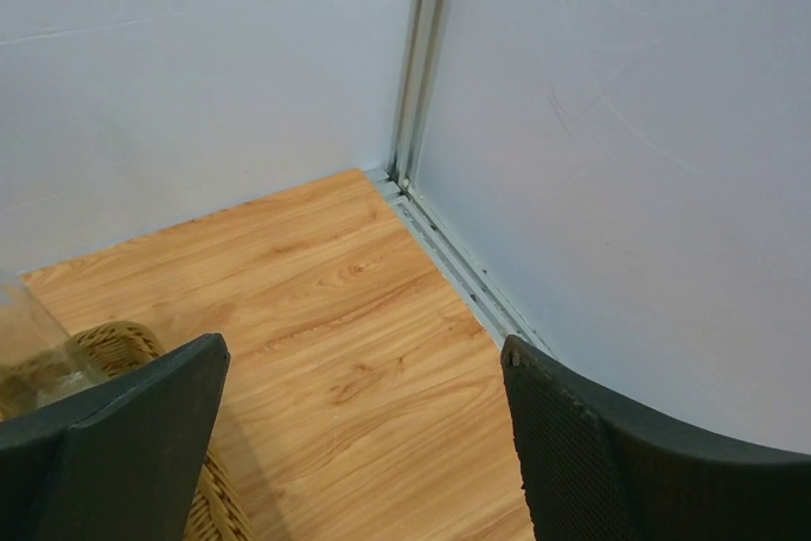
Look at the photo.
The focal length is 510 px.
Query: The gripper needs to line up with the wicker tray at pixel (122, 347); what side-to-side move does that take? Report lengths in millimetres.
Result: left by 224 millimetres
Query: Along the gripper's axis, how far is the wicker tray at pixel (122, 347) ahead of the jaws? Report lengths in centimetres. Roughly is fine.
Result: 17 centimetres
